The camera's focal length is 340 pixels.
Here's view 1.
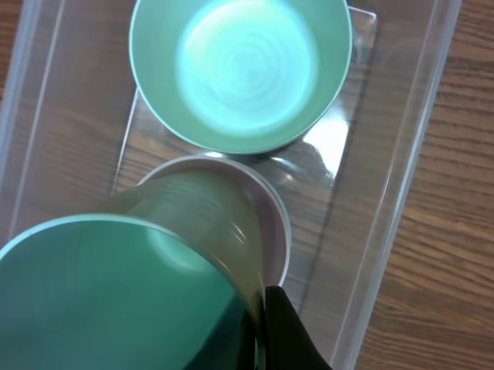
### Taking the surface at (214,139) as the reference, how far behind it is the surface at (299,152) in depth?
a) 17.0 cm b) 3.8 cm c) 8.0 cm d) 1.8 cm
b)

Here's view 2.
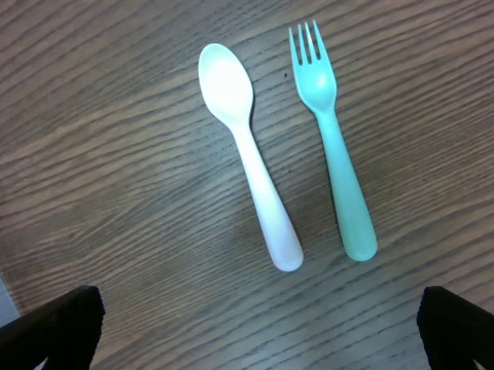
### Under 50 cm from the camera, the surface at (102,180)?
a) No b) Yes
b)

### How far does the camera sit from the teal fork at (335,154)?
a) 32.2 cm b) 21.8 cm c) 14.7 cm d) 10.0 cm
b)

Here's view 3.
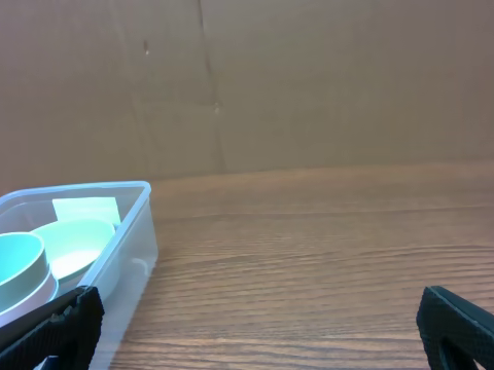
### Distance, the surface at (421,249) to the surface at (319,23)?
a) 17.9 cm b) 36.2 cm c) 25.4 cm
b)

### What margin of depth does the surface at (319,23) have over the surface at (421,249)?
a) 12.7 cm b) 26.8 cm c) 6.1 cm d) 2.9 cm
a)

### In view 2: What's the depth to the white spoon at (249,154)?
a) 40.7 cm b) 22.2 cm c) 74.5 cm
b)

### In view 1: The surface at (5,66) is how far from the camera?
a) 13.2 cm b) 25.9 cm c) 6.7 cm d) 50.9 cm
b)

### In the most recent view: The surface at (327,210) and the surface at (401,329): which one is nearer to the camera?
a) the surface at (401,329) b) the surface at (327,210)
a)

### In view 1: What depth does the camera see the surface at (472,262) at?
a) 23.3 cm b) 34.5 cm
a)

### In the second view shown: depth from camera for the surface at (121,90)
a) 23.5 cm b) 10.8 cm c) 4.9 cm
a)

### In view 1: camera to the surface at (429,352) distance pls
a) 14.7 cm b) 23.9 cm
b)

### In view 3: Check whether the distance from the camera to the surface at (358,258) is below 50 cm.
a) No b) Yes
b)

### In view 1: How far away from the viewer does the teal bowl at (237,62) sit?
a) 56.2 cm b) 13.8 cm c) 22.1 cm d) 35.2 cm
c)

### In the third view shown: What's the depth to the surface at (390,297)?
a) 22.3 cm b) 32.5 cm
b)

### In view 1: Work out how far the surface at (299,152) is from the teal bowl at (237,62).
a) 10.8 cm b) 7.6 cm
b)

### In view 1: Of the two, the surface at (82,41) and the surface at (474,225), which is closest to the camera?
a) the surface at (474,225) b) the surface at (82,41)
b)

